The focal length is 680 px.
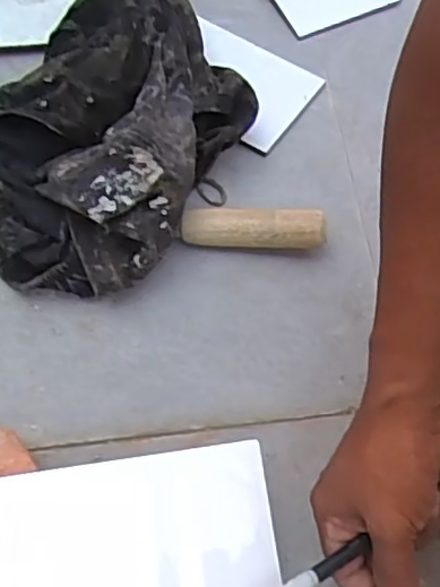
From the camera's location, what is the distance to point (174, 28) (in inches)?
23.59

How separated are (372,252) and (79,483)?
0.31 metres

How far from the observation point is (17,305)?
1.835 feet

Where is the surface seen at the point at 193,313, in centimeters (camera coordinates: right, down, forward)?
(-2.1, 1.7, 56.0)

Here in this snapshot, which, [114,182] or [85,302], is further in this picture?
[85,302]

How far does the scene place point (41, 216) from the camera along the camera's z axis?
532 mm

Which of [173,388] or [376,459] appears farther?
[173,388]

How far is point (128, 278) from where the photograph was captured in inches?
21.07

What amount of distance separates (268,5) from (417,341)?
48.0 centimetres

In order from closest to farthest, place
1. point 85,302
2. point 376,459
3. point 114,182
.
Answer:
point 376,459
point 114,182
point 85,302

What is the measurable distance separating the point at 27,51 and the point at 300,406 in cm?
43.9

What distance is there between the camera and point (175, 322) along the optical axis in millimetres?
555

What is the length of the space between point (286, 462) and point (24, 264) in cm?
25.3

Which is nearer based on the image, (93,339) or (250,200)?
(93,339)

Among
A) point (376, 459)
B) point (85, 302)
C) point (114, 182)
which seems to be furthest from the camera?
point (85, 302)

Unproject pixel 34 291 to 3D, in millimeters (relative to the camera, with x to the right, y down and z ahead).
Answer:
(-151, -2, 558)

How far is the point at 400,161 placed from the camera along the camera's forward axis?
34.7 centimetres

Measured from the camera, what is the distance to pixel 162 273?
0.57 m

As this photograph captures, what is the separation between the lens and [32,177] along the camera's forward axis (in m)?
0.54

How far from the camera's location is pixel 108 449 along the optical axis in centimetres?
51.2

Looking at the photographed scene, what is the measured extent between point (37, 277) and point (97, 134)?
0.13m

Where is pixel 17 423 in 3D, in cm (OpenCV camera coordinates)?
(-15.2, 9.7, 52.1)

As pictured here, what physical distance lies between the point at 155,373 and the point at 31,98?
0.784ft
